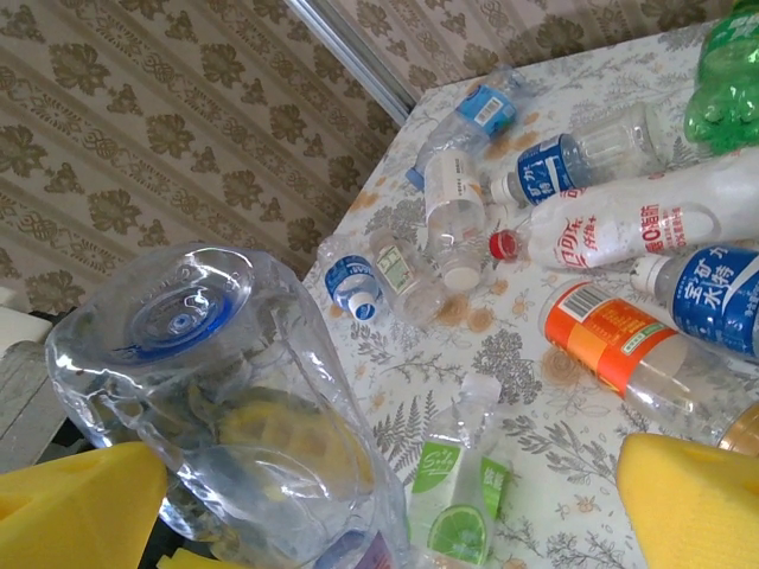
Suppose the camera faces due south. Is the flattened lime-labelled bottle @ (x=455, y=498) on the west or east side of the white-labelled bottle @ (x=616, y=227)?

East.

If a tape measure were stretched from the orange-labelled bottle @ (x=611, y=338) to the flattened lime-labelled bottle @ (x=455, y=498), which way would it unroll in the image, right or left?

Left.

